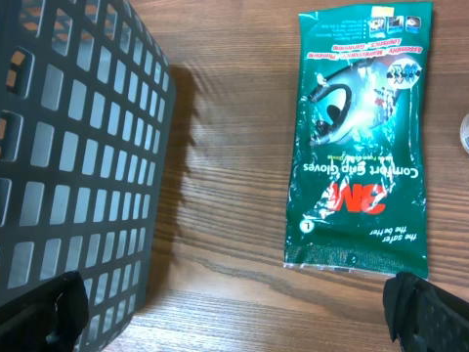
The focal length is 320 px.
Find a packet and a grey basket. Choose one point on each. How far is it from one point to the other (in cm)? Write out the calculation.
Packet: pixel (358, 191), depth ~ 33.1 cm
Grey basket: pixel (49, 125), depth ~ 19.5 cm
Difference across the image ~ 24.6 cm
Depth difference = 33.1 - 19.5 = 13.6 cm
Total distance = sqrt(difference across the image**2 + depth difference**2) = sqrt(24.6**2 + 13.6**2) = 28.1 cm
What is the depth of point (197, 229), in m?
0.39
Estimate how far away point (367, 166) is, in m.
0.33
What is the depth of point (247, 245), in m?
0.37
